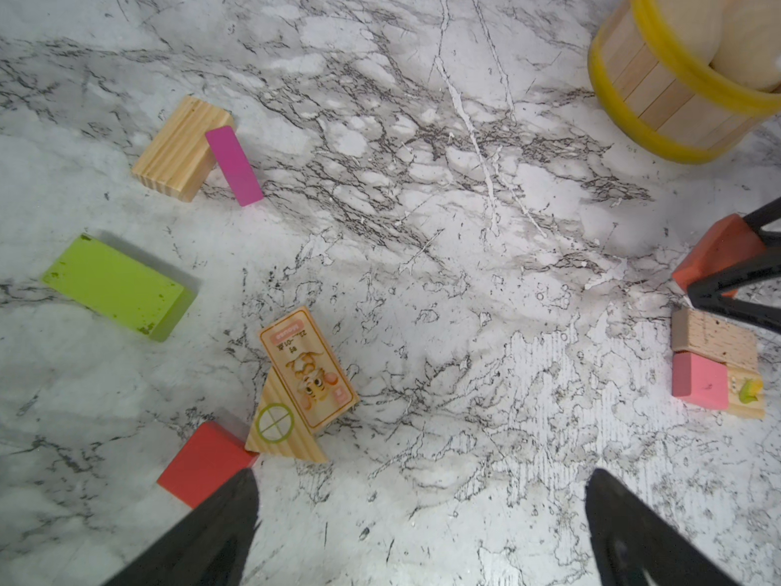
Seen from the camera, would moving leftward make the gripper's sideways miss of the pink cube at (701, 387) worse?
1: yes
2: no

1: yes

If the arm must stay on the far side of the pink cube at (701, 387) from the magenta block at (222, 140), which side of the pink cube at (701, 387) should it be on, right or left?
1: left
2: right

2: right

To protect a centred gripper from the magenta block at (222, 140), on which side should a bumper pad go, left or right?
1: right
2: left

2: left

